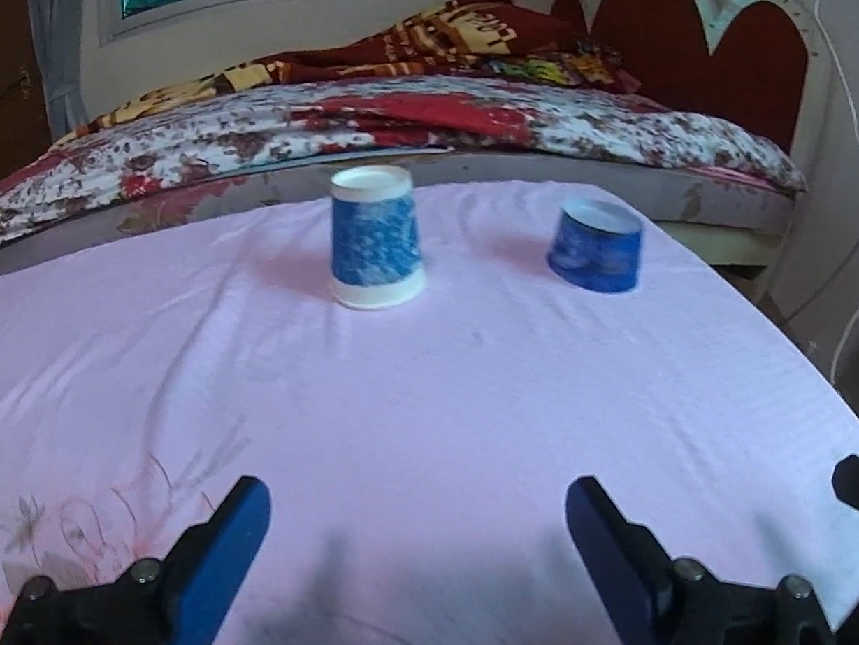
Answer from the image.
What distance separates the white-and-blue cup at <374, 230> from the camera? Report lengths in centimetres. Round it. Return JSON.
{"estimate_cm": 26}
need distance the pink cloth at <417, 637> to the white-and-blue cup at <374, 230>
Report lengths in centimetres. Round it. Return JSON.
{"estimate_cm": 22}
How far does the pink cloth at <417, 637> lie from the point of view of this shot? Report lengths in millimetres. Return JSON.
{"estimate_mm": 137}
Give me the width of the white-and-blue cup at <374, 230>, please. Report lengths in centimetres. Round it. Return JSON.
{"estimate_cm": 6}
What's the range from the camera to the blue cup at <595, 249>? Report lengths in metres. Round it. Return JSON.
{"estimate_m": 0.29}
